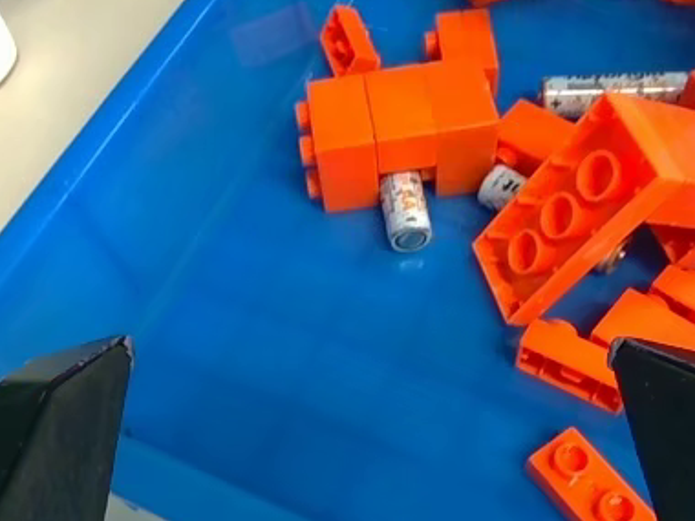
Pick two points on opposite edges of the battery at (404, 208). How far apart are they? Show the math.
Real size ≈ 2.4 cm
Opposite edges: (398, 172), (412, 251)
Size in the image = √((412 - 398)² + (251 - 172)²) = 80 px
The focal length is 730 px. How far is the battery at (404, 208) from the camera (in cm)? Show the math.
Depth = focal length × real size / size in the image = 730 × 2.4 / 80 = 21.9 cm
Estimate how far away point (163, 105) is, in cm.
19.9
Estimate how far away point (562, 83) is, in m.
0.229
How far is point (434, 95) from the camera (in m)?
0.211
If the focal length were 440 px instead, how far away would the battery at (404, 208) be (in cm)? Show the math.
Depth = focal length × real size / size in the image = 440 × 2.4 / 80 = 13.2 cm
